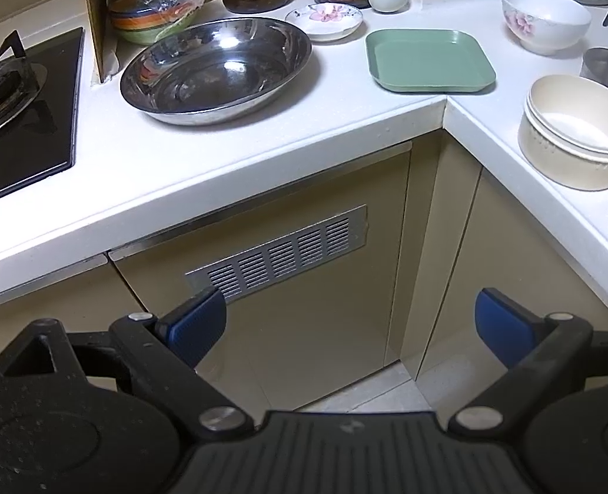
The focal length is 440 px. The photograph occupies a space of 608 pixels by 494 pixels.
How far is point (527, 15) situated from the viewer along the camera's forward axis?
0.411m

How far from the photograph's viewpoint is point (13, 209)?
37.1cm

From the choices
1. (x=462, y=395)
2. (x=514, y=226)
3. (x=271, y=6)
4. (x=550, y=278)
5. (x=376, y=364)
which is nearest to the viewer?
(x=550, y=278)

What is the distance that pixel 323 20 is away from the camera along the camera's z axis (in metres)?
0.538

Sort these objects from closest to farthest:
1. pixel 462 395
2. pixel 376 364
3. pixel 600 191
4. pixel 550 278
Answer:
pixel 600 191 < pixel 550 278 < pixel 462 395 < pixel 376 364

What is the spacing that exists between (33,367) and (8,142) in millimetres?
488

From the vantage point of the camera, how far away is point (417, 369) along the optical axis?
3.076 feet

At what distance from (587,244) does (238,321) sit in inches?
17.43

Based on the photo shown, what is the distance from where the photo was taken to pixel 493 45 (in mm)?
484

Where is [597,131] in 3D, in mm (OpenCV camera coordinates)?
(294, -109, 360)

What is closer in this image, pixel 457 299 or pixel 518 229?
pixel 518 229

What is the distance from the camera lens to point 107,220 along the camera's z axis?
1.166ft

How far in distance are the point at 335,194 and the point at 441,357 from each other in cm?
44.9

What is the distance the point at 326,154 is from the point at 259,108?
0.283ft

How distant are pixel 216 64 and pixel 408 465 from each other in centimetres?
51.0

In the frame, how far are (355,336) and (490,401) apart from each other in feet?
2.447

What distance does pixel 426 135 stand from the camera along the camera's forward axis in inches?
18.55

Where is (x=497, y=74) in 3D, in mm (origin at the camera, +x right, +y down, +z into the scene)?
(220, -193, 438)

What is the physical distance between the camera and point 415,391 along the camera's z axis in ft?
3.339

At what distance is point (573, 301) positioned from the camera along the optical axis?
354 mm

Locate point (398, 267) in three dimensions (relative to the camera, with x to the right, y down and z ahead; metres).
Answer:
(0.146, 0.033, 0.672)

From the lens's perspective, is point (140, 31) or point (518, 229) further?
point (140, 31)

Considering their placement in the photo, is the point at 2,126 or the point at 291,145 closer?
the point at 291,145
